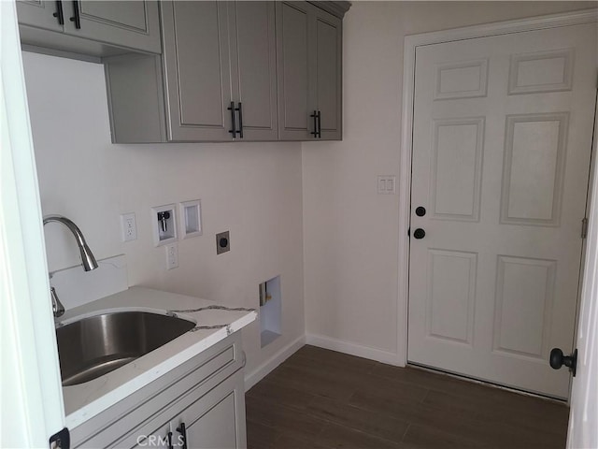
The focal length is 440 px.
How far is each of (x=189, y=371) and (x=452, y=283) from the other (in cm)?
194

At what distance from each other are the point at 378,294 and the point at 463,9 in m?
1.84

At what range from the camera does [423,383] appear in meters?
2.83

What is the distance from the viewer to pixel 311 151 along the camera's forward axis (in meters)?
3.14

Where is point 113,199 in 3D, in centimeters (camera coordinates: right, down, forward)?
(-78, -10, 186)

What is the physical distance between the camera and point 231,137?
78.6 inches

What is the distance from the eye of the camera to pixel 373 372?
2.97 m

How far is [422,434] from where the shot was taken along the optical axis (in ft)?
7.70

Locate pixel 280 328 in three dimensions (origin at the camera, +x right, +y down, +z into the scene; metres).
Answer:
(-0.13, 0.74, 3.11)

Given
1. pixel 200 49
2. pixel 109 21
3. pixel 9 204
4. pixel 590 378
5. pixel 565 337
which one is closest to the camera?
pixel 9 204

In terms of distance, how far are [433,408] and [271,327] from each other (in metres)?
1.18

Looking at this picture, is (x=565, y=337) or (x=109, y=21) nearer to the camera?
(x=109, y=21)

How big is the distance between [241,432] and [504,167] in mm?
1996

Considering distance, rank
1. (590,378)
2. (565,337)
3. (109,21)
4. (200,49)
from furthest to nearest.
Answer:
(565,337) > (200,49) > (109,21) > (590,378)

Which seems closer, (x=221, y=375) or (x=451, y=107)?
(x=221, y=375)

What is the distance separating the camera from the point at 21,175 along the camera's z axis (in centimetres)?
64

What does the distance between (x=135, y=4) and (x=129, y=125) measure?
45 centimetres

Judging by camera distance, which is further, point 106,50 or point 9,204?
point 106,50

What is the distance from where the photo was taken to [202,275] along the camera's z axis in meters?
2.36

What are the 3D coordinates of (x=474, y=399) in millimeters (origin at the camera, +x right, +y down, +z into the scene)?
(1050, 1050, 2643)

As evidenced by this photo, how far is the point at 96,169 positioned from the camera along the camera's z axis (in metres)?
1.78

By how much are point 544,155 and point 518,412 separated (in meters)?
1.45

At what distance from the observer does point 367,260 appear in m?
3.08
